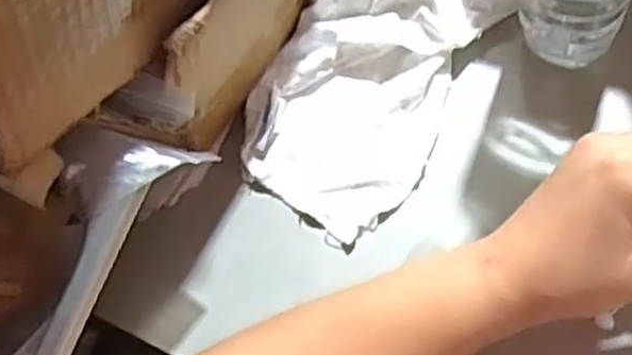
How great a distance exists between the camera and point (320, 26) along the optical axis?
45.8 cm

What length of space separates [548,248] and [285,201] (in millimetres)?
175

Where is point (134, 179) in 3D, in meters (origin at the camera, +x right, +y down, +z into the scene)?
(-0.080, 0.001, 0.336)

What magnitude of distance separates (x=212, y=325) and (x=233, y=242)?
50 millimetres

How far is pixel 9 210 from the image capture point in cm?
38.5

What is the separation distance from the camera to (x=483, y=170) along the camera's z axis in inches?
16.23

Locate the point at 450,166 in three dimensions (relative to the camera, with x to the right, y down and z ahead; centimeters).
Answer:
(8.1, -0.7, 41.6)

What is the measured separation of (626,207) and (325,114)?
0.20 metres

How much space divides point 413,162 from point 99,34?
0.627 feet

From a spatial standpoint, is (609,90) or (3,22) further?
(609,90)

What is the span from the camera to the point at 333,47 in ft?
1.46

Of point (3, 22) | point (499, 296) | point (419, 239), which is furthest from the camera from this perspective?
point (419, 239)

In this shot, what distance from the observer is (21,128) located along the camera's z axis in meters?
0.30

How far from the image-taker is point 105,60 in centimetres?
31.9

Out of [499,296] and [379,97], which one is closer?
[499,296]

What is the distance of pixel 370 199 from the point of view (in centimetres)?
41.6

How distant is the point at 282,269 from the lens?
0.41m

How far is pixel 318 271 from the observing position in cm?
40.5

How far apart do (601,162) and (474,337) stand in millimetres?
96

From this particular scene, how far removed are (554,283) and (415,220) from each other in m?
0.12

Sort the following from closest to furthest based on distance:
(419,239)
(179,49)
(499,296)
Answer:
(499,296) < (179,49) < (419,239)

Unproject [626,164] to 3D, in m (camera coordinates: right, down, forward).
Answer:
(0.132, -0.006, 0.285)
